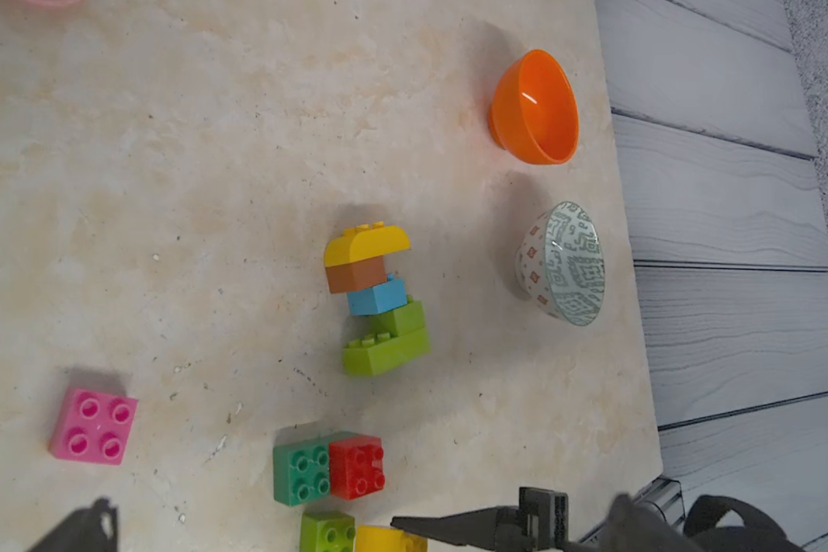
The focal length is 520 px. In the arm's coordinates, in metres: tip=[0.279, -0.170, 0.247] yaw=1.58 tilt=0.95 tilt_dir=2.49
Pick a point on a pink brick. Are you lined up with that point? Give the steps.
Pink brick: at (92, 428)
Where the gripper would land if it went straight down: (62, 423)
Error right in the image ≈ 0.015 m
Error up in the image ≈ -0.003 m
Image right, in the arm's axes = (cos(yaw), sin(yaw)) = (cos(1.58), sin(1.58)) = (-0.009, 1.000)
Image up, in the arm's axes = (-sin(yaw), cos(yaw)) = (-1.000, -0.009)
Move = error right · image right + error up · image up = 0.015 · (-0.009, 1.000) + (-0.003) · (-1.000, -0.009) = (0.003, 0.015) m
New position = tip + move = (0.279, -0.170) + (0.003, 0.015) = (0.282, -0.155) m
Distance to move = √(0.003² + 0.015²) = 0.015 m
Lined up (within 0.02 m)? 0.015 < 0.02, so yes
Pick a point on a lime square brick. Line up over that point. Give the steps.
Lime square brick: at (325, 551)
Where the gripper would land if it went straight down: (62, 423)
Error right in the image ≈ 0.161 m
Error up in the image ≈ -0.084 m
Image right, in the arm's axes = (cos(yaw), sin(yaw)) = (cos(1.58), sin(1.58)) = (-0.009, 1.000)
Image up, in the arm's axes = (-sin(yaw), cos(yaw)) = (-1.000, -0.009)
Move = error right · image right + error up · image up = 0.161 · (-0.009, 1.000) + (-0.084) · (-1.000, -0.009) = (0.083, 0.162) m
New position = tip + move = (0.279, -0.170) + (0.083, 0.162) = (0.362, -0.008) m
Distance to move = √(0.083² + 0.162²) = 0.182 m
Lined up already (within 0.02 m)? 0.182 ≥ 0.02, so no
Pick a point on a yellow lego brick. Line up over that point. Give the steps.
Yellow lego brick: at (366, 241)
Where the gripper would land if it went straight down: (62, 423)
Error right in the image ≈ 0.184 m
Error up in the image ≈ 0.105 m
Image right, in the arm's axes = (cos(yaw), sin(yaw)) = (cos(1.58), sin(1.58)) = (-0.009, 1.000)
Image up, in the arm's axes = (-sin(yaw), cos(yaw)) = (-1.000, -0.009)
Move = error right · image right + error up · image up = 0.184 · (-0.009, 1.000) + 0.105 · (-1.000, -0.009) = (-0.107, 0.183) m
New position = tip + move = (0.279, -0.170) + (-0.107, 0.183) = (0.172, 0.013) m
Distance to move = √((-0.107)² + 0.183²) = 0.212 m
Lined up already (within 0.02 m)? 0.212 ≥ 0.02, so no
